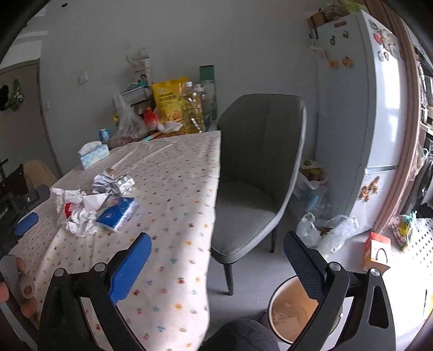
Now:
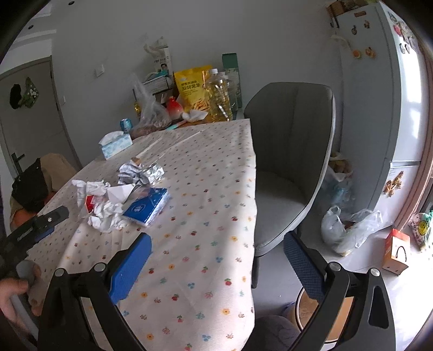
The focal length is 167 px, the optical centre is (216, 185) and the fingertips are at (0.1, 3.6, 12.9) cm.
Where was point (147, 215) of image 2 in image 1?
[115, 222]
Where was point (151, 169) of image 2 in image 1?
[123, 180]
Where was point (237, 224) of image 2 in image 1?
[193, 230]
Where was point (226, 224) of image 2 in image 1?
[183, 230]
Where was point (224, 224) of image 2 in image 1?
[181, 230]
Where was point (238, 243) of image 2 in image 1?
[193, 247]
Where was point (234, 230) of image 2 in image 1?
[189, 236]
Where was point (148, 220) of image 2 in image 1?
[117, 226]
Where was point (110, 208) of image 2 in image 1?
[85, 214]
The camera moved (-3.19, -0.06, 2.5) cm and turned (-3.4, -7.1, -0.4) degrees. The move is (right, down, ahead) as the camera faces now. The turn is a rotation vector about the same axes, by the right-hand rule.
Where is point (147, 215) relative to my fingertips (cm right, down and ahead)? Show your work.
In image 1: (115, 222)
Lens distortion: too large to triangulate
Estimated depth ≈ 22.4 cm
Right of the camera ≈ -10.0 cm
Down from the camera ≈ 4.5 cm
Offset = (right, down, depth) − fingertips = (-10.0, 4.5, 22.4) − (0.1, 3.6, 12.9) = (-10.1, 0.9, 9.5) cm
Between the fingers? no
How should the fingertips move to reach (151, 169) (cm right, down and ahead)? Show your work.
In image 1: (123, 180)
Lens distortion: too large to triangulate
Estimated depth ≈ 31.7 cm
Right of the camera ≈ -13.0 cm
Down from the camera ≈ -3.1 cm
Offset = (right, down, depth) − fingertips = (-13.0, -3.1, 31.7) − (0.1, 3.6, 12.9) = (-13.1, -6.7, 18.8) cm
Between the fingers? no
